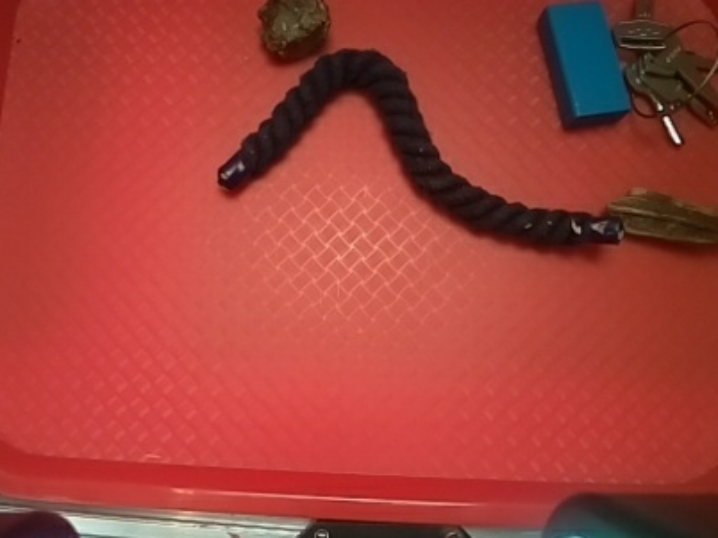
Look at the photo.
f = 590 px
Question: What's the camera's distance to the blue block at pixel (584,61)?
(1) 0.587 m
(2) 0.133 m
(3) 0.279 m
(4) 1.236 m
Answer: 3

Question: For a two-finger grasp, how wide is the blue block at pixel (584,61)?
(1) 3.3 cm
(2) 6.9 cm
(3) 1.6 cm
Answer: 1

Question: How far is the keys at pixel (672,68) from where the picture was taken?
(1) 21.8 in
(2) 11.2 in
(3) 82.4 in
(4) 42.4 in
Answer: 2

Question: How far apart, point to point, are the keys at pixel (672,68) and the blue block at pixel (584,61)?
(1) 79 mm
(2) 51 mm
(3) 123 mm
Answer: 2

